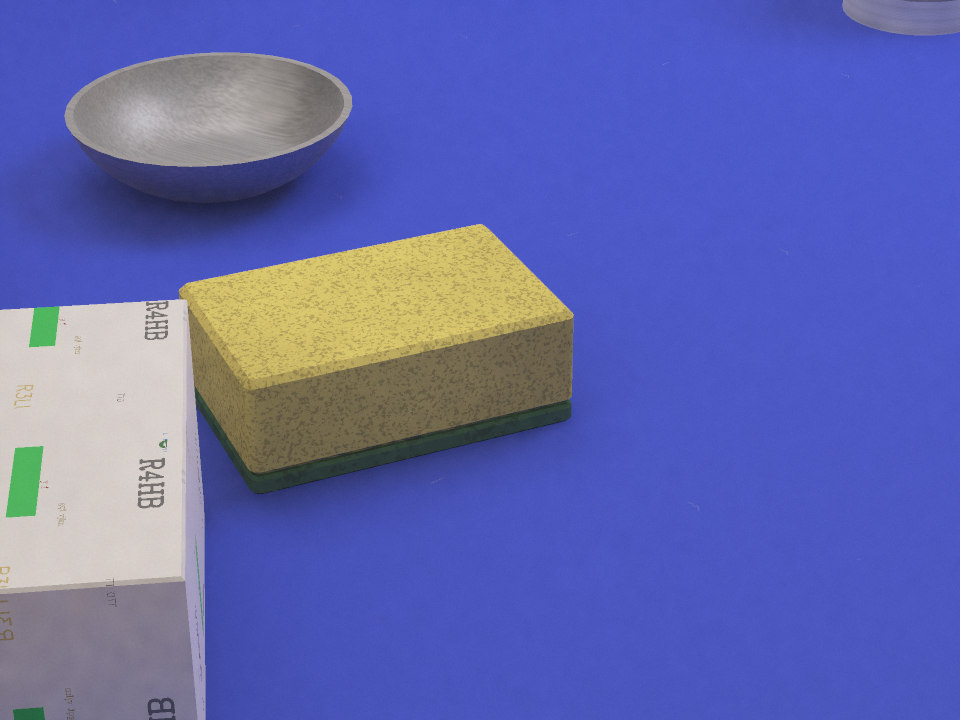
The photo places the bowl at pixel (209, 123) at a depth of 809 millimetres.
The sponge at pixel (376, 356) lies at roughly 596 millimetres from the camera.
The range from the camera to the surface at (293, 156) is 739 millimetres.
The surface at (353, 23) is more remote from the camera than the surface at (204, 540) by 335 millimetres.
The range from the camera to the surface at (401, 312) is 616 millimetres.
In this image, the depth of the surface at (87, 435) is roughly 502 millimetres.
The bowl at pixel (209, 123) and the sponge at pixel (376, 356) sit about 243 millimetres from each other.
